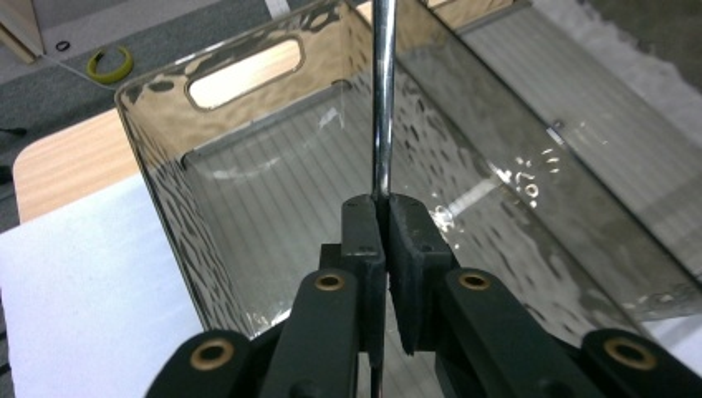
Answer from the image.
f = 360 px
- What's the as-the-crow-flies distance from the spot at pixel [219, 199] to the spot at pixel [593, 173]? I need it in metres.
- I'd say 0.228 m.
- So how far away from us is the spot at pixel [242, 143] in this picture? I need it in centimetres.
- It's about 27.8 cm away.
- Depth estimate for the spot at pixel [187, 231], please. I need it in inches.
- The depth is 7.8 in.
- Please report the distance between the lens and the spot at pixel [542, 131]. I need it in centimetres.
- 18.8 cm, roughly.
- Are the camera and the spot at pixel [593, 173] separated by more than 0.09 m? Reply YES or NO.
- YES
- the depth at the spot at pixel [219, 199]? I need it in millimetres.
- It's 258 mm away.
